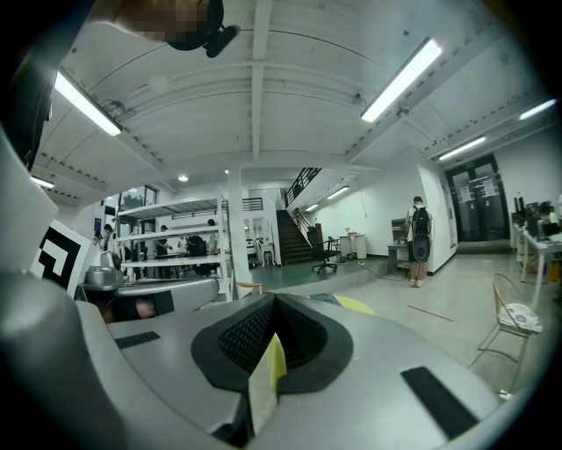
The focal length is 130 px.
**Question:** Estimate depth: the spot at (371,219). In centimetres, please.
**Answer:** 325.8 centimetres.

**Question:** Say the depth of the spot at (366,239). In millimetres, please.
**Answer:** 3493 millimetres.

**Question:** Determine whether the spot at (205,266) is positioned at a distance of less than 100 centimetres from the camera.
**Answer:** No.

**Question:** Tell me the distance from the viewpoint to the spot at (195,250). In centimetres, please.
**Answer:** 236.0 centimetres.

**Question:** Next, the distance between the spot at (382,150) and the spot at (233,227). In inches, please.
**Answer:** 131.1 inches.

